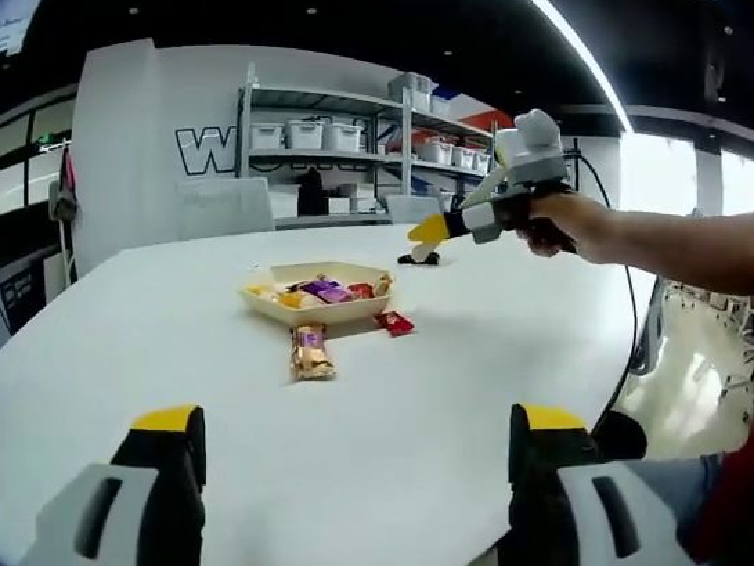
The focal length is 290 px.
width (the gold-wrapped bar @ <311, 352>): 31 millimeters
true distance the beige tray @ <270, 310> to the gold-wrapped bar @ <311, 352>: 105 millimeters
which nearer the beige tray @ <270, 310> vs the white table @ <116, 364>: the white table
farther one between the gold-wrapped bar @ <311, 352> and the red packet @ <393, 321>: the red packet
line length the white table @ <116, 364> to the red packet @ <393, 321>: 314 millimeters
